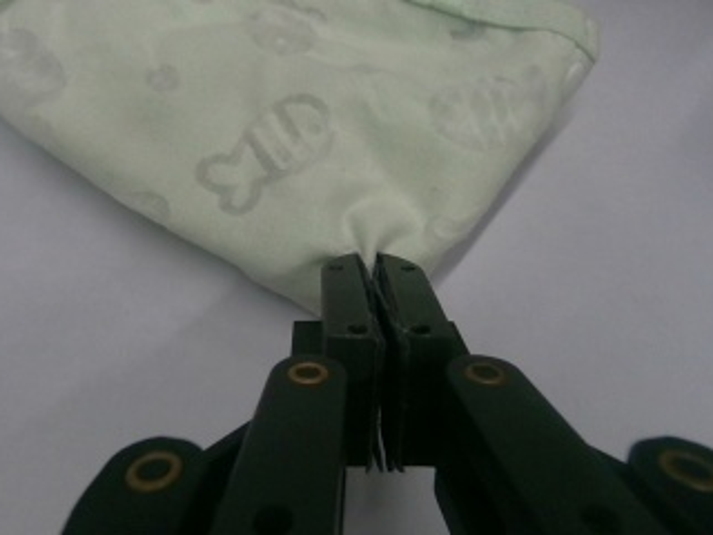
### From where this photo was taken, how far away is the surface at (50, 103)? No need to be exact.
4 inches

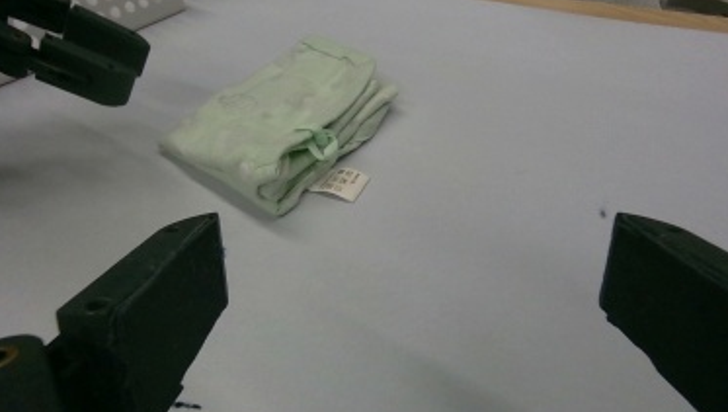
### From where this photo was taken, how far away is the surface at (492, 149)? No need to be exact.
9 inches

